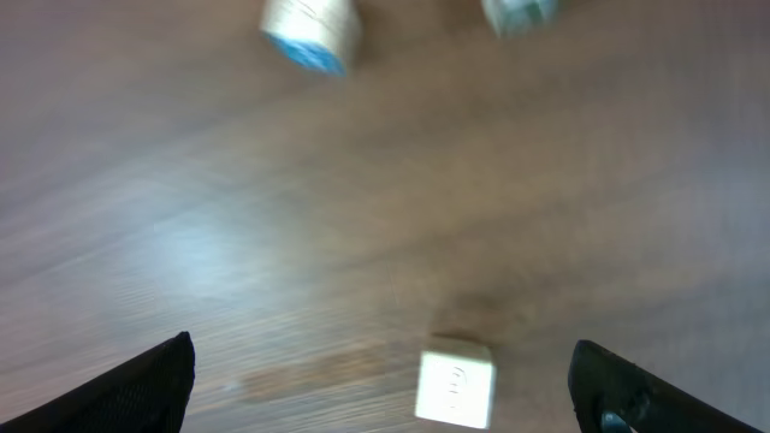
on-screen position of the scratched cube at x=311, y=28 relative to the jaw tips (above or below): above
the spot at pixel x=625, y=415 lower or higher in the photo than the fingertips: lower
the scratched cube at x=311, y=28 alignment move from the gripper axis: 34 millimeters left and 75 millimeters up
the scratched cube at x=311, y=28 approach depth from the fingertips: 134 millimeters
